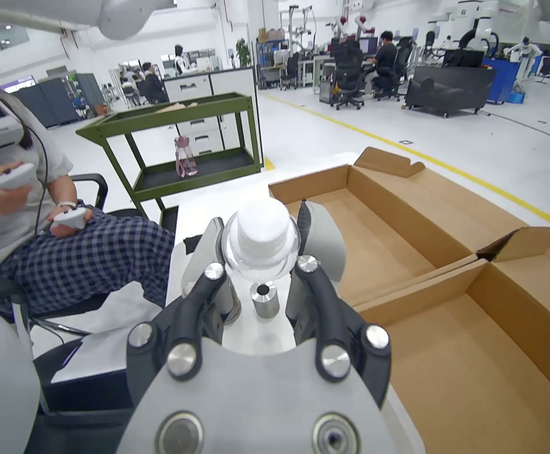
Question: For the checked trousers @ (85, 253) and the small metal cylinder @ (264, 298), whose distance to the camera is larger?
a. the small metal cylinder
b. the checked trousers
Answer: b

Question: Depth of the surface at (38, 300) from the viewer?
a. 18.4 in
b. 9.7 in
Answer: a

Question: Find the distance between the small metal cylinder @ (264, 298) and the surface at (445, 216).
a. 14.0 in
b. 23.6 in
Answer: a

